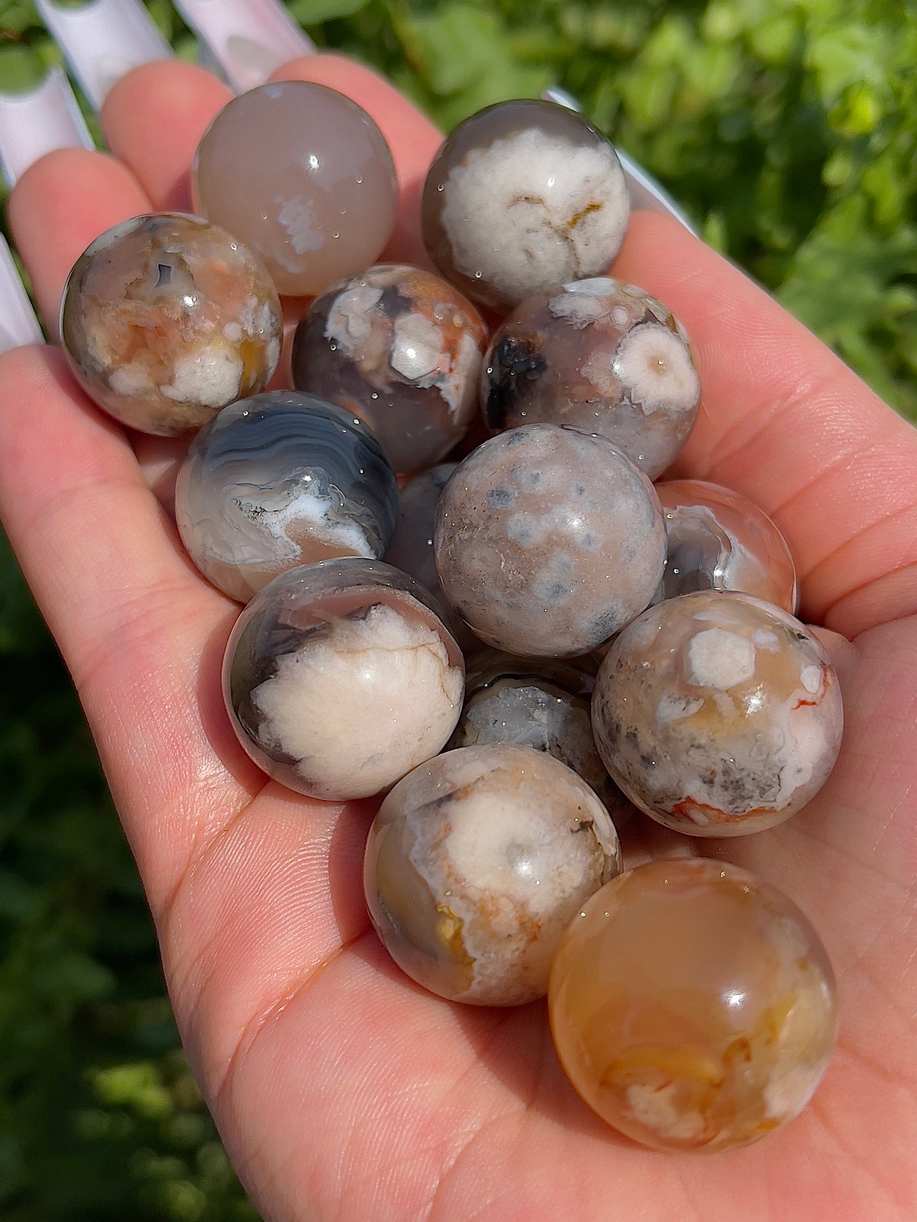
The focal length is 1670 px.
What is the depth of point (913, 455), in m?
0.20
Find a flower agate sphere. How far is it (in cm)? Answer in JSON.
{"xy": [693, 1005], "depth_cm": 14.9}
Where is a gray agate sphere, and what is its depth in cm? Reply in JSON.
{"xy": [486, 869], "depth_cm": 16.0}
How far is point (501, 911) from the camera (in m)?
0.16
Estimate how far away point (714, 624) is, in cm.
16.7
